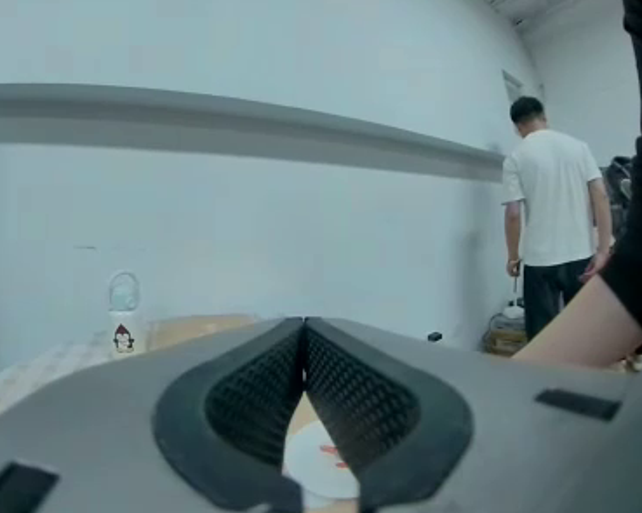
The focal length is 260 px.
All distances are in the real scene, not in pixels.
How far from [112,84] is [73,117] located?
245 mm

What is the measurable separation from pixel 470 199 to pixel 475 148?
1.051ft

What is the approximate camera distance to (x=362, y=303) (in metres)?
1.19

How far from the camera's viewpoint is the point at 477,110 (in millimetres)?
1278

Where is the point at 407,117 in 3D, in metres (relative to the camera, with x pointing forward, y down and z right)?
(1.017, -0.592, 0.397)

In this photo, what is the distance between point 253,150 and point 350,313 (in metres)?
0.79

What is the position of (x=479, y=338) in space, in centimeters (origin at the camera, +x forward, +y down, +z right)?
(170.2, 59.4, 106.4)

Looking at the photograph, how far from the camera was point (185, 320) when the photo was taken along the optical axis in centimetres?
82.9

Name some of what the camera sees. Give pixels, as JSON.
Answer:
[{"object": "white shirt", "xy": [554, 207]}]

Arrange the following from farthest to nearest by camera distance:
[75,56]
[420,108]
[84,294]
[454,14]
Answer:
[454,14] > [420,108] > [84,294] > [75,56]

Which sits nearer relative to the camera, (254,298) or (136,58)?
(136,58)

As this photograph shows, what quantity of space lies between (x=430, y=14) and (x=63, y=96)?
185.4cm

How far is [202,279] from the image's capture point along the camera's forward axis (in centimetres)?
87.7

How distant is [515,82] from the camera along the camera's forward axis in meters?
1.56

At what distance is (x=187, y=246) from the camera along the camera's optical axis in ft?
2.75

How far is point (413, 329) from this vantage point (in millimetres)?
1368

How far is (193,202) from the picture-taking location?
823 millimetres

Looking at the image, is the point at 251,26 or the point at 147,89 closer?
the point at 147,89
